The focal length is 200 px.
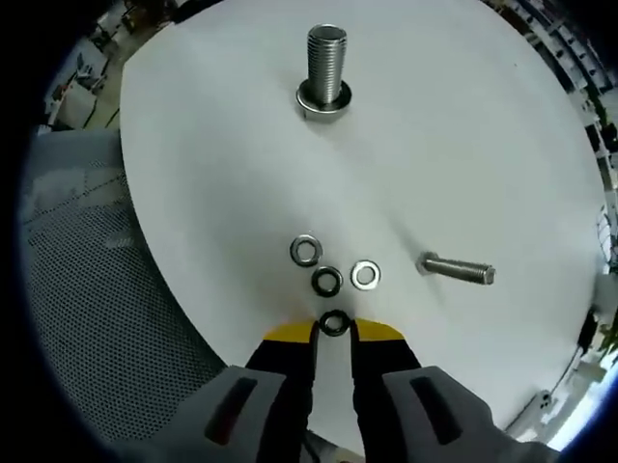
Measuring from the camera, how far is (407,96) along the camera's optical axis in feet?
0.43

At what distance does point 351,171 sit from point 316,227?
43 millimetres

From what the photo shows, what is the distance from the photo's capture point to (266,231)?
0.404 feet

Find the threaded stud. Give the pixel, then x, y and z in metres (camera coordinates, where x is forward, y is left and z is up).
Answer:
[325,73], at (0.086, -0.001, 0.085)

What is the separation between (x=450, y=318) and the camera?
4.90 inches

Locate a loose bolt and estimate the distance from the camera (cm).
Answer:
(460, 270), 8.4 cm

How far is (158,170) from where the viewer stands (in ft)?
0.40

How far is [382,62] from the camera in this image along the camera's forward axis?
0.430 feet

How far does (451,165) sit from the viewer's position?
0.13m

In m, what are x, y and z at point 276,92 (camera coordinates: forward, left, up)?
(0.127, 0.037, 0.107)

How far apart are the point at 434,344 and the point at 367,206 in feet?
0.39

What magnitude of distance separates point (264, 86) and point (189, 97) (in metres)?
0.08

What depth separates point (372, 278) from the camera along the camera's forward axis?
0.406 feet

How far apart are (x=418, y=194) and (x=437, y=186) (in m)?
0.02

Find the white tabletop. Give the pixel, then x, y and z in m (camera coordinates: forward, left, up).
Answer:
(464, 144), at (0.131, -0.118, 0.073)

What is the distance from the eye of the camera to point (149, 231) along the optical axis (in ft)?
0.40

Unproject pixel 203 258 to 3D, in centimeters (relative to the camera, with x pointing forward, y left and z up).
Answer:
(12.1, 8.3, -1.9)
